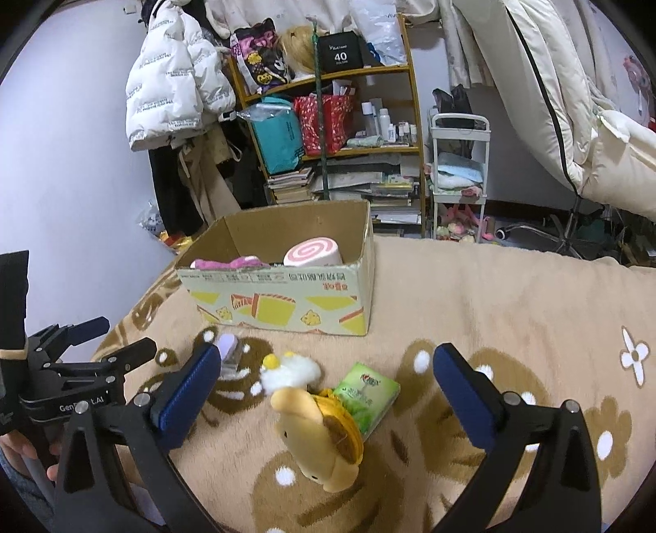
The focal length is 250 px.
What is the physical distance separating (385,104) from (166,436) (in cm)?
121.3

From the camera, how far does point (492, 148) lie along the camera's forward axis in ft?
2.996

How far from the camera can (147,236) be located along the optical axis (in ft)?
3.489

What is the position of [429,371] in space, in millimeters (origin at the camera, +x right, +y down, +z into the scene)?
(112, 109, 247)

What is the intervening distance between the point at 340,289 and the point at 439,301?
154mm

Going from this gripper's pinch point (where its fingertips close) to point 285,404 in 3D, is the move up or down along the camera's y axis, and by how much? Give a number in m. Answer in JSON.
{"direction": "down", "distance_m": 0.073}

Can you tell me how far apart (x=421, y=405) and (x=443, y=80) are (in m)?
1.204

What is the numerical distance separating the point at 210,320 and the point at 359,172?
89.0 centimetres

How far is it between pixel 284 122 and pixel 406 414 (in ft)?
3.212

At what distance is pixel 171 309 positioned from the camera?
0.404 m

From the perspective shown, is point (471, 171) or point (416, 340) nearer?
point (416, 340)

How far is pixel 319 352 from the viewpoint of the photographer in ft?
0.965

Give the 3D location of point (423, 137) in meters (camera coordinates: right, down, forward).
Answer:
(0.382, -0.530, 0.848)

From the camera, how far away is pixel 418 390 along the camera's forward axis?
0.233 metres

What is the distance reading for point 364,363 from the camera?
27.2 centimetres

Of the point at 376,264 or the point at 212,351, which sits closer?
the point at 212,351

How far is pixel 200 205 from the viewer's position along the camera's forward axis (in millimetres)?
1058

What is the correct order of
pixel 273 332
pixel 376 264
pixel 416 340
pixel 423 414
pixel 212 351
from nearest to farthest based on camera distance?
pixel 212 351 → pixel 423 414 → pixel 416 340 → pixel 273 332 → pixel 376 264

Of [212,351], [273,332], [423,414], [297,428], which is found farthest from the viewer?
[273,332]

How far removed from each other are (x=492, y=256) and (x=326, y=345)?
0.305 meters

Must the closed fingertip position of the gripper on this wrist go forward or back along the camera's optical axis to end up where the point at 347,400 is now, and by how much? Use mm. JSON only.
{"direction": "forward", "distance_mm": 88}

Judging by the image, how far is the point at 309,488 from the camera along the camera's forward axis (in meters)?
0.175

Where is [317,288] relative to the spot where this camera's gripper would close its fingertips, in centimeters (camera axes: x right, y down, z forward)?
(-1.0, -2.0, 12.7)

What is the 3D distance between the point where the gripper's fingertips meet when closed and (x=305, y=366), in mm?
128

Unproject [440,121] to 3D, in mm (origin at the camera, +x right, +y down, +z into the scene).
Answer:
(347, -460, 615)

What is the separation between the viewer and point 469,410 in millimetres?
68
